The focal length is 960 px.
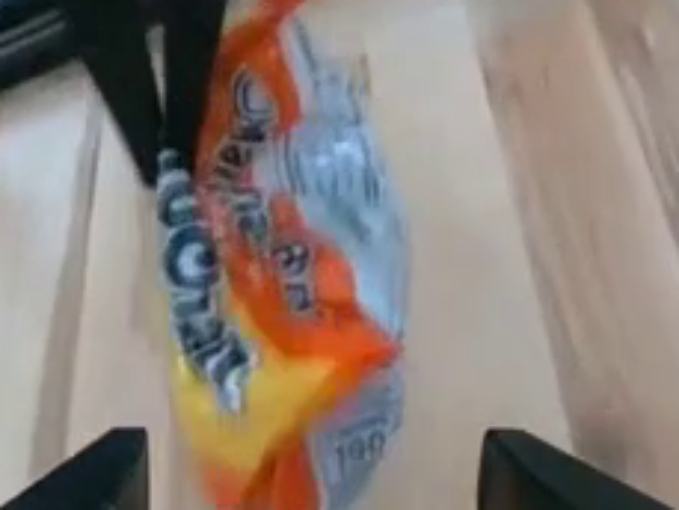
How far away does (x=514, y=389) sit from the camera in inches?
11.75

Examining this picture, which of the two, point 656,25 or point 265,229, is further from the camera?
point 656,25

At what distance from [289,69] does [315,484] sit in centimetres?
9.0

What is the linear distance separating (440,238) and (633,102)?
8.2 centimetres

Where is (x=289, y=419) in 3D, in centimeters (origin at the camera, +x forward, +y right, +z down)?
(16.7, -0.9, 2.9)

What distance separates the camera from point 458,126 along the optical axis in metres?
0.374

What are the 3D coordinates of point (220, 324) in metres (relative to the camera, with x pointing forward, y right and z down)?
(0.181, -0.023, 0.013)

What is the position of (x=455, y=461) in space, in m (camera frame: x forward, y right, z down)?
(0.291, 0.034, 0.063)

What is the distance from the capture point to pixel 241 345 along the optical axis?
0.584 ft

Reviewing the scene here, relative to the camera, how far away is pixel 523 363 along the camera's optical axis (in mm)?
303

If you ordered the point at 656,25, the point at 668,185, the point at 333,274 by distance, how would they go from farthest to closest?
the point at 656,25 → the point at 668,185 → the point at 333,274

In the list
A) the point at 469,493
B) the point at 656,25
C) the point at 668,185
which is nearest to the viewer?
the point at 469,493

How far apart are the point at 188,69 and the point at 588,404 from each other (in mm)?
165

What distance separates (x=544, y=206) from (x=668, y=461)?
102 mm

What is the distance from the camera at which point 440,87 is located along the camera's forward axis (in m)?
0.390

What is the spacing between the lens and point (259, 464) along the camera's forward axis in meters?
0.168

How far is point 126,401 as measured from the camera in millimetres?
353

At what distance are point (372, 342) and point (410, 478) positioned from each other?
0.429ft

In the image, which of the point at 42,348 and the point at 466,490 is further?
the point at 42,348

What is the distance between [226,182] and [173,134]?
0.015 meters

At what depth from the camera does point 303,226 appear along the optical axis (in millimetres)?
194

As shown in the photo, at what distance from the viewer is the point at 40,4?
20.72 inches

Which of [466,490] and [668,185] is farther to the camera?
[668,185]
